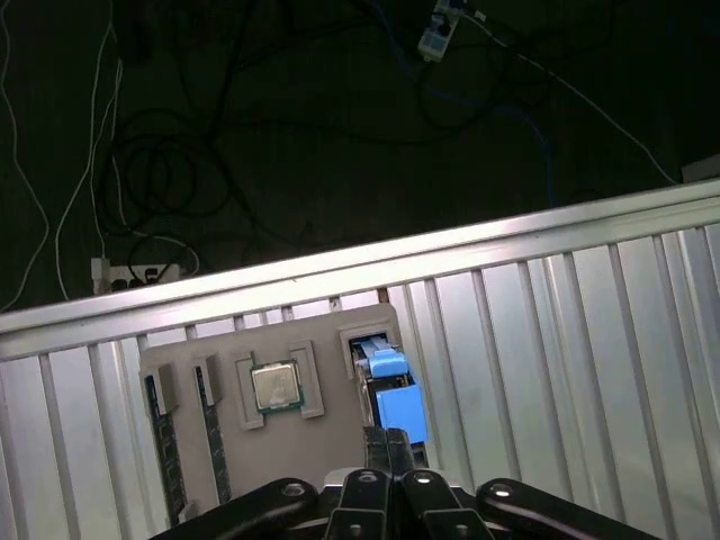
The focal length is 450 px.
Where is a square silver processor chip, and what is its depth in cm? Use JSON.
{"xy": [276, 383], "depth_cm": 34.1}
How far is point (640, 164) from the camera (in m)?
1.239
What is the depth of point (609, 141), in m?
1.236
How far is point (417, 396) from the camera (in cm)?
20.6
